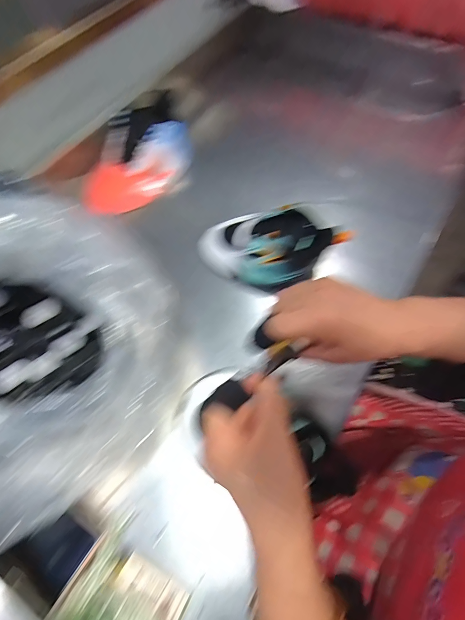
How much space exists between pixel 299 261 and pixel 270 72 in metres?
0.555

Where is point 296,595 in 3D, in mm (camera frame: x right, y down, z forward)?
(40, 175, 202)

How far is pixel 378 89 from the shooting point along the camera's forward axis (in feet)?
2.307

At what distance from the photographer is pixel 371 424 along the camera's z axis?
17.23 inches

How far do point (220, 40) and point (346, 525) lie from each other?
865 mm

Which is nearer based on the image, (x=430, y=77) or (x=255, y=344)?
(x=255, y=344)

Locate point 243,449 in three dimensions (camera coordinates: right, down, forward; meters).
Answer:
(0.008, 0.097, 0.228)

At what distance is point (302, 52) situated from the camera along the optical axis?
0.671 m

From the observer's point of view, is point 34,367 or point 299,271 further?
point 299,271

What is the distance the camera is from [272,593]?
0.204 m

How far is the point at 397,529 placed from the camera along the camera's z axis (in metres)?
0.310

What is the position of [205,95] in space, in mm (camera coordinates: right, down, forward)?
(-63, -497, 762)

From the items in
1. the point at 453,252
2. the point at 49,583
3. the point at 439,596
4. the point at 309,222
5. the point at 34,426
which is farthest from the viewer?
the point at 453,252

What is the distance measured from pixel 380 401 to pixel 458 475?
190mm

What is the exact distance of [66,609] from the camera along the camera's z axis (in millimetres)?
292

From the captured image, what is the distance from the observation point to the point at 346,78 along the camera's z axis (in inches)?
26.72

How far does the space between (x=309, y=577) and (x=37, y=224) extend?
321mm

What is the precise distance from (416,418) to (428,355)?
0.180m

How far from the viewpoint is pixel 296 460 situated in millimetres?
231

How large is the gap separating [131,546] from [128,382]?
16.2 centimetres

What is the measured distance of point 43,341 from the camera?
12.62 inches

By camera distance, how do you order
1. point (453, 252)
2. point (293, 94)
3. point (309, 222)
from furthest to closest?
1. point (453, 252)
2. point (293, 94)
3. point (309, 222)

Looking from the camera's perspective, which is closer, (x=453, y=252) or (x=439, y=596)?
(x=439, y=596)
